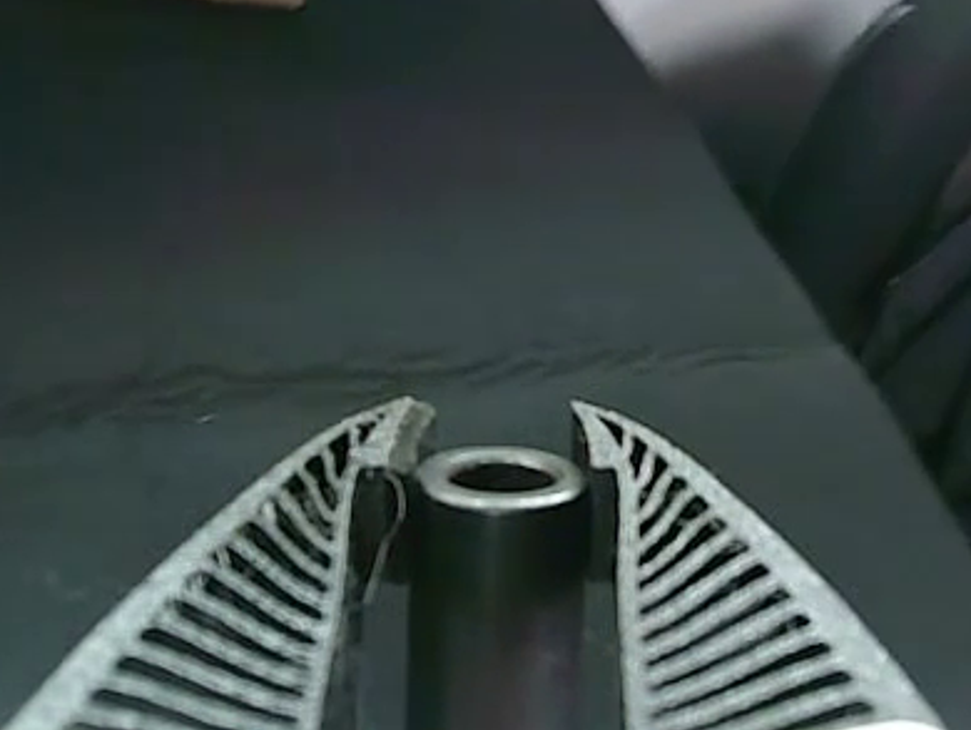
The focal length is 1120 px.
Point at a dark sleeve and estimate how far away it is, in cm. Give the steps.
Location: (494, 663)
Endpoints: (408, 635), (580, 645)
Apparent size = √((580 − 408)² + (645 − 635)²) = 172 px
Actual size ≈ 1.8 cm
Distance from the camera = focal length × actual size ÷ apparent size = 1120 × 1.8 ÷ 172 = 11.7 cm
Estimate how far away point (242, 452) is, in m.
0.33
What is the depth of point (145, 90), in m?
0.41
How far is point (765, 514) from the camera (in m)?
0.45
